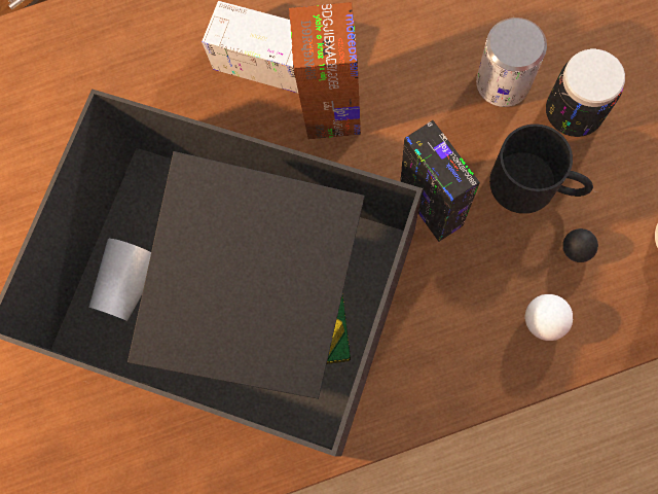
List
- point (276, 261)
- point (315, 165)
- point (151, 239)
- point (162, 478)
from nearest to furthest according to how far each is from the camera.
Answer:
1. point (276, 261)
2. point (315, 165)
3. point (162, 478)
4. point (151, 239)

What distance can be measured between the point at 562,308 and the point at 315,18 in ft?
1.46

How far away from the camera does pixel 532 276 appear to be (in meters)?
1.00

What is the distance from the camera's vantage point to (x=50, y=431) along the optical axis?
38.84 inches

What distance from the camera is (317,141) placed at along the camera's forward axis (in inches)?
41.96

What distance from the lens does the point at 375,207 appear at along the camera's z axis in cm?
96.8

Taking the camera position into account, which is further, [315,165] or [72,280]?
[72,280]

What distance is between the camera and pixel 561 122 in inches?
40.19

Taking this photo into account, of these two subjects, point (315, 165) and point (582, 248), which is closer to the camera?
point (315, 165)

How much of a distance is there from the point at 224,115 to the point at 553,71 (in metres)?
0.46

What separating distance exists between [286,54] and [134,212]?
29.1cm

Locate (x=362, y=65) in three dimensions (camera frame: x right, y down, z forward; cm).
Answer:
(4.6, -25.2, 109.1)

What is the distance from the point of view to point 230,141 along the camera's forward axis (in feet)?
3.00

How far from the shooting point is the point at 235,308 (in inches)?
32.69

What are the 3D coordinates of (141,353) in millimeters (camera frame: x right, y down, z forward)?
(-195, 111, 821)

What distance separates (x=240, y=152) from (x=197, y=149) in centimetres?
7.4

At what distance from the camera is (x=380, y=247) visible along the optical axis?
3.347 feet

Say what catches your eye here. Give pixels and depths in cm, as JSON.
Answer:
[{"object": "box", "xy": [245, 276], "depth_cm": 82.9}, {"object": "mug", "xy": [534, 168], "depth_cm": 103.5}, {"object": "can", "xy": [510, 61], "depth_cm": 96.0}, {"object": "ball", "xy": [549, 317], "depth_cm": 93.2}]
